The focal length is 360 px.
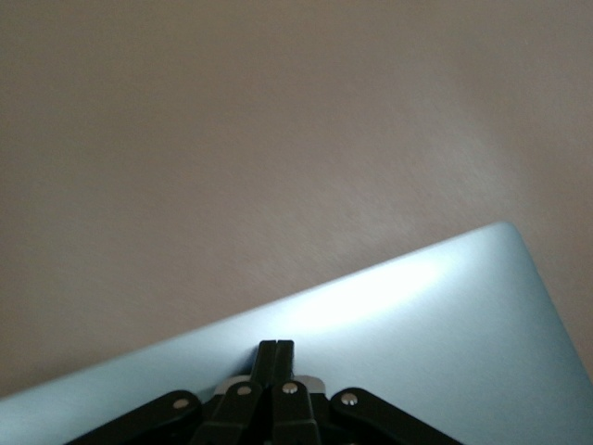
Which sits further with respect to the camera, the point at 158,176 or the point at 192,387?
the point at 158,176

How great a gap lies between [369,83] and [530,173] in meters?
0.118

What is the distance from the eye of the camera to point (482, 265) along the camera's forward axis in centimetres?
20.3

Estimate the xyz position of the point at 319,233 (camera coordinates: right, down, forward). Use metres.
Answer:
(0.011, 0.004, 0.197)

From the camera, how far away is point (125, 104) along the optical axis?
20.1 centimetres

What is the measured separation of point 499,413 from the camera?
0.595 ft

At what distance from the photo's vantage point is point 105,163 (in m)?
0.190

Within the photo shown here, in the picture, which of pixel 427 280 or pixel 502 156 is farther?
pixel 502 156

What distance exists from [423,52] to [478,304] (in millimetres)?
167

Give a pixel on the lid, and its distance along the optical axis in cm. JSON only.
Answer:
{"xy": [417, 324], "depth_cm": 18.8}

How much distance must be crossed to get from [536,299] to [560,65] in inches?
6.86

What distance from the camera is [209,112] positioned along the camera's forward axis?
207mm

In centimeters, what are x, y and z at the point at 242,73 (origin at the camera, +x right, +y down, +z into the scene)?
(-3.5, -9.3, 21.7)

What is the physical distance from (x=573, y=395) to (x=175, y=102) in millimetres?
271

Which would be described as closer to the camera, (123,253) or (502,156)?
(123,253)

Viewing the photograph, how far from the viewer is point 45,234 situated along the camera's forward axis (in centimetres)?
17.7

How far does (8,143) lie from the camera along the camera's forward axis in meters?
0.186

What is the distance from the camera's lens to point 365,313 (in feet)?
0.608
